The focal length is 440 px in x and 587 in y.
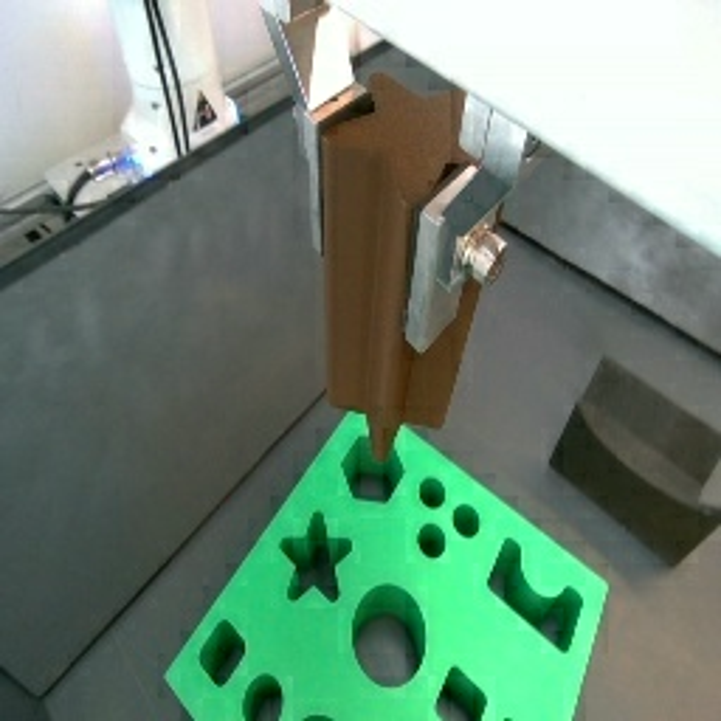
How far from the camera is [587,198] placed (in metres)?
0.566

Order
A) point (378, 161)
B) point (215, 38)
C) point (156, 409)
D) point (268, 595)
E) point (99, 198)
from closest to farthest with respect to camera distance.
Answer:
point (378, 161), point (268, 595), point (156, 409), point (99, 198), point (215, 38)

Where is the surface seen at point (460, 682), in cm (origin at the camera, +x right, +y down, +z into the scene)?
(7.6, 16.8, 30.7)

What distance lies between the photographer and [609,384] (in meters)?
0.453

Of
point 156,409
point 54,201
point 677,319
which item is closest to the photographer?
point 156,409

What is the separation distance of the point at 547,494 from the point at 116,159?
63.4cm

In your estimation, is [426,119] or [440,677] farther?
[440,677]

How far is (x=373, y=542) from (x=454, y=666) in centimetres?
8.6

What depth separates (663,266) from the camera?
522mm

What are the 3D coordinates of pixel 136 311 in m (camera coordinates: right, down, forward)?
(-0.184, -0.034, 0.376)

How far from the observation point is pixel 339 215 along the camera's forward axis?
13.9 cm

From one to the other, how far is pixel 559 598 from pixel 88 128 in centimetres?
86.1

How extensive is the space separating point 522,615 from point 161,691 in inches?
11.30

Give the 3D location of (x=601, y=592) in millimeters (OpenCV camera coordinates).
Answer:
(185, 127, 324)

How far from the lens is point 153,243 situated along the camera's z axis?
1.267 feet

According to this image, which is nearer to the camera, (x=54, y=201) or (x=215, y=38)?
(x=54, y=201)

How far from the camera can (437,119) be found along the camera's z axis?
0.141m

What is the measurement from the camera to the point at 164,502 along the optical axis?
38.4 cm

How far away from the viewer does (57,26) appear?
678 mm

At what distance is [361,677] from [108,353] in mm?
275

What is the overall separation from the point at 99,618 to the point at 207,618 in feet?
0.351

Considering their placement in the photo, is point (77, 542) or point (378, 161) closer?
point (378, 161)

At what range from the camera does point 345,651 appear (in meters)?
0.305
